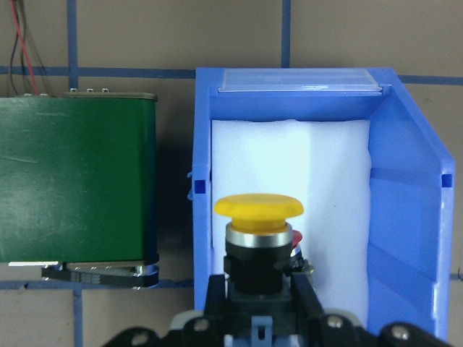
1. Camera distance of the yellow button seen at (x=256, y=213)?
Somewhere near 14.6 cm.
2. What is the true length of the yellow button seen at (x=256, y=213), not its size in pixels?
Approximately 3.8 cm.
